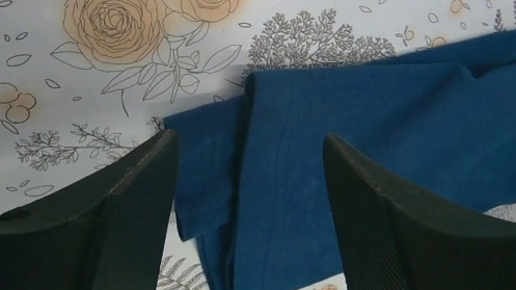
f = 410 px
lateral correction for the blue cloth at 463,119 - Right.
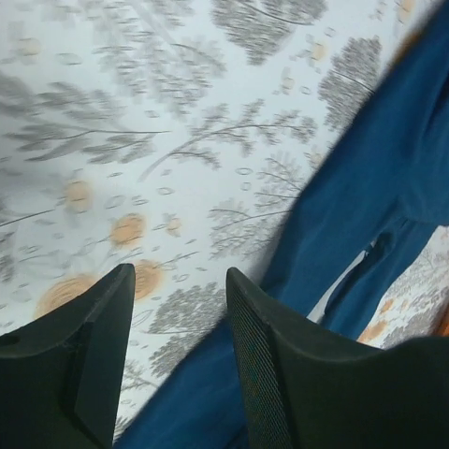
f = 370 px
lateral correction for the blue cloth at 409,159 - Right.
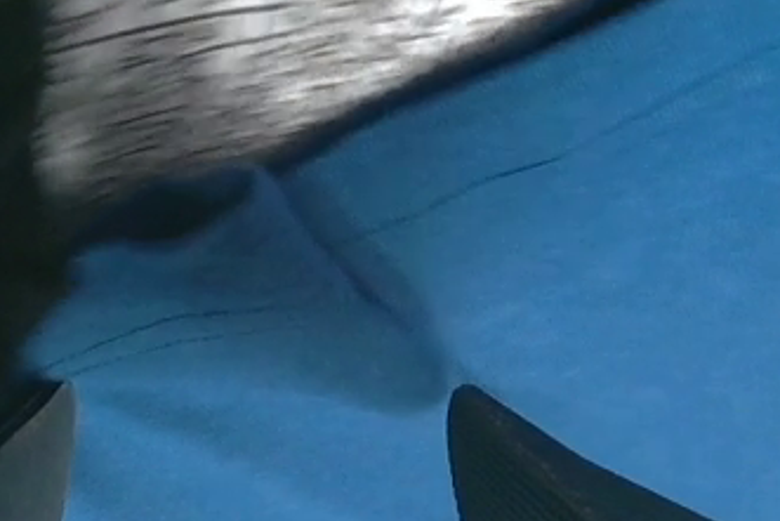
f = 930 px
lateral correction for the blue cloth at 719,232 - Right.
